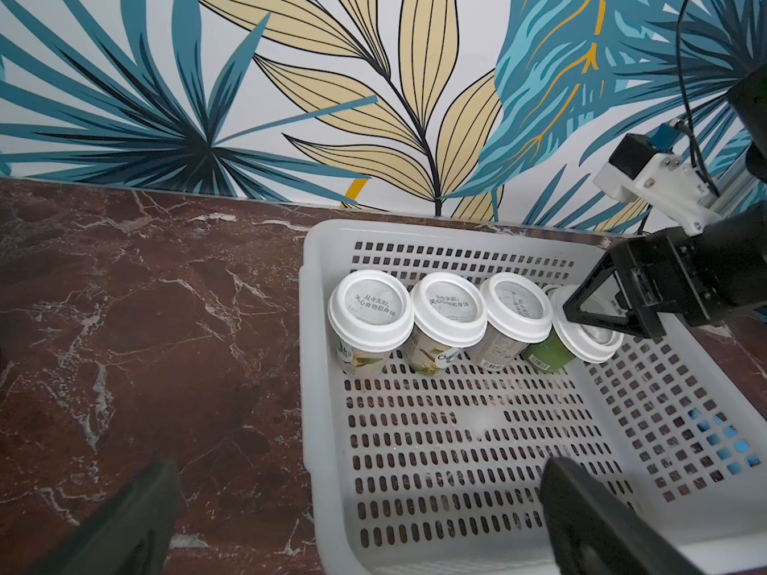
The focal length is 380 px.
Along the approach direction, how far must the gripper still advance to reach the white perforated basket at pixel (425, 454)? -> 6.1 in.
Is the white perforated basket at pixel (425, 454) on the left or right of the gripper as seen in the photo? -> Right.
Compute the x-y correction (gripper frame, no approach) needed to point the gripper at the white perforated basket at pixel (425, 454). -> Right 2.2 in, then down 7.7 in.
